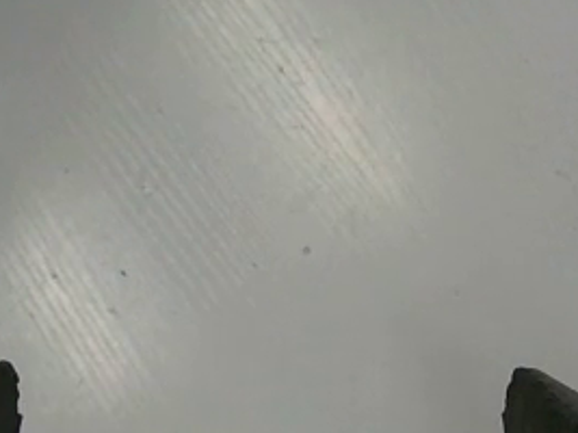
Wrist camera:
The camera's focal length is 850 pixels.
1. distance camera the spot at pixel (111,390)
35.9 cm
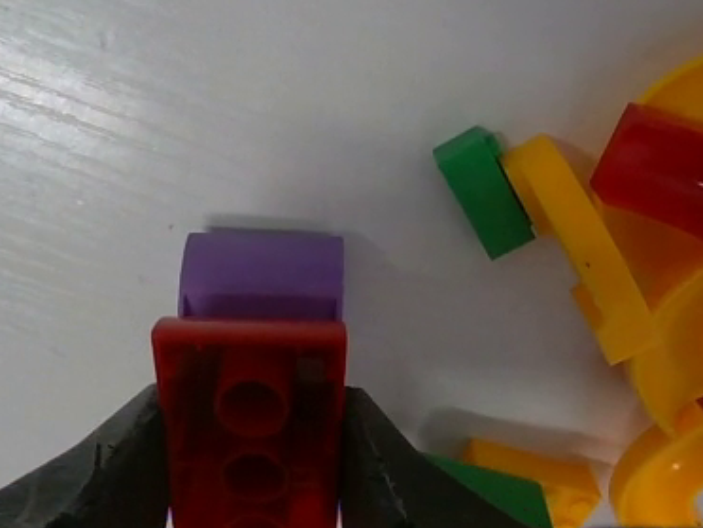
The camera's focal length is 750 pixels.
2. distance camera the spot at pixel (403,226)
15.4 cm
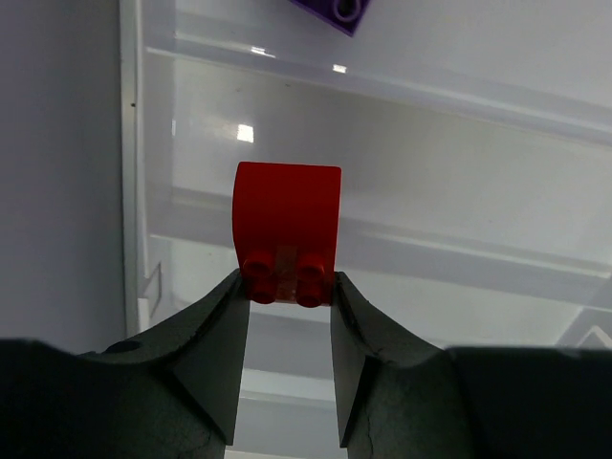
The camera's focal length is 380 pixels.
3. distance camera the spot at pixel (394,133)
17.8 cm
